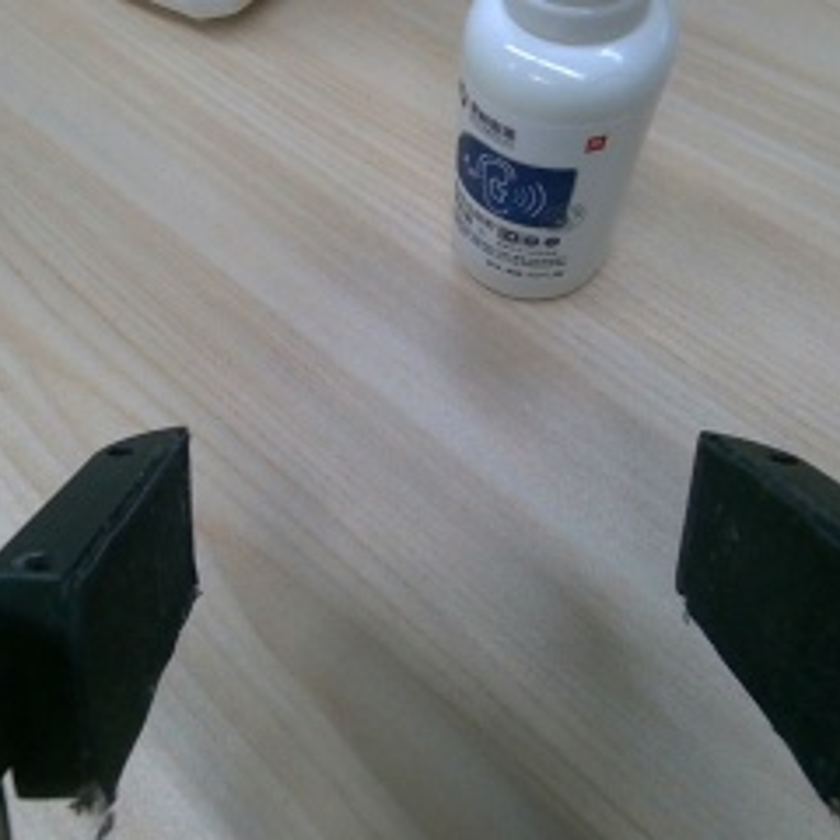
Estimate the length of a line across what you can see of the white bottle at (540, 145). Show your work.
True size ≈ 2.6 cm
Edge pixels: (461, 141), (635, 151)
Size in the image = √((635 - 461)² + (151 - 141)²) = 174 px
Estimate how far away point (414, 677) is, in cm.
11.9
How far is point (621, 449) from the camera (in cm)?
13.3
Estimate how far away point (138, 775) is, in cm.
11.6
